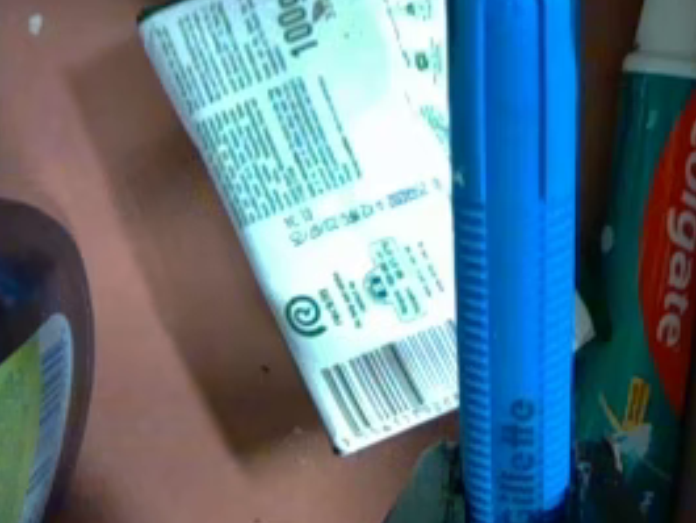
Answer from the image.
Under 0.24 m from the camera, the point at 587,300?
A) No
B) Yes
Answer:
B
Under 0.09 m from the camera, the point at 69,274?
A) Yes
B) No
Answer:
B
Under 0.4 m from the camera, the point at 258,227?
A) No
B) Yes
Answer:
B
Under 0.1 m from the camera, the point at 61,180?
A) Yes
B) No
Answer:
B
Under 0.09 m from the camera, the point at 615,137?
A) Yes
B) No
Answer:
B
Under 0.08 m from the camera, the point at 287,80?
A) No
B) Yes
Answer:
A
